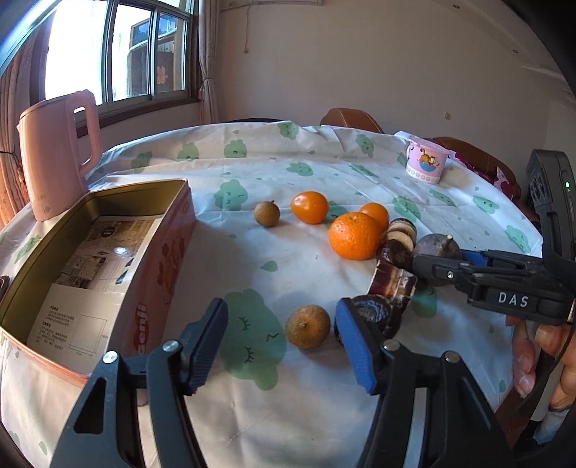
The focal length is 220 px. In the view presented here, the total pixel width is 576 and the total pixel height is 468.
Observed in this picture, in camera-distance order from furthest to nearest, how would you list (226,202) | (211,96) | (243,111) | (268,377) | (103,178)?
(243,111)
(211,96)
(103,178)
(226,202)
(268,377)

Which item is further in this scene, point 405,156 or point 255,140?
point 405,156

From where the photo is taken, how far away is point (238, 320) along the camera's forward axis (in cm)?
13.6

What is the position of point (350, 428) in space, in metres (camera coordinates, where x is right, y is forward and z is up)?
(0.036, 0.082, -0.096)

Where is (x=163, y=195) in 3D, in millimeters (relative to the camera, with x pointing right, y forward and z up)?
(-129, 211, 55)

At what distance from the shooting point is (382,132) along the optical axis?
118.8 centimetres

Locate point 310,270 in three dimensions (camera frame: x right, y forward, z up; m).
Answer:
(0.023, 0.177, -0.019)

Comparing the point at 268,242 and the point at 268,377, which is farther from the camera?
the point at 268,242

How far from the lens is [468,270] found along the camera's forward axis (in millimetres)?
108

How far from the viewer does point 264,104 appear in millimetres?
2114

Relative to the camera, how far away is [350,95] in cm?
193.6

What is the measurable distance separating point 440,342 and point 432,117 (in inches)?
116.27

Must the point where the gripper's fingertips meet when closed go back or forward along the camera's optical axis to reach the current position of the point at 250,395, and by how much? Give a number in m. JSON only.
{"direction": "back", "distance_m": 0.033}

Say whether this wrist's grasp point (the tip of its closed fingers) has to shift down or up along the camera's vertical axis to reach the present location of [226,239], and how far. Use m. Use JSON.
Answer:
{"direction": "up", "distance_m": 0.041}

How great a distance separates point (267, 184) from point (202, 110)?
2262 mm

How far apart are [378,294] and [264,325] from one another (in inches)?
3.03

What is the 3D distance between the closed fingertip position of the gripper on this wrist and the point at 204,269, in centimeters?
7.7

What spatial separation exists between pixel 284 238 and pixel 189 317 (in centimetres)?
11.2

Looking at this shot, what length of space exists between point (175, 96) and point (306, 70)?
1.390 metres

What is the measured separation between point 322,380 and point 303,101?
2.589m

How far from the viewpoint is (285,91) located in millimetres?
2002

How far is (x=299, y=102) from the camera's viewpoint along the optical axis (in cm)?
207.3

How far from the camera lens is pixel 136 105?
108.0 centimetres

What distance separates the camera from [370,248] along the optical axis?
0.560 ft

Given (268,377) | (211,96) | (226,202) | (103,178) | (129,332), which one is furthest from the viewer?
(211,96)

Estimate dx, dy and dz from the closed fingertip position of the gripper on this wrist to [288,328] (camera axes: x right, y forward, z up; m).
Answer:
(0.004, -0.012, -0.012)
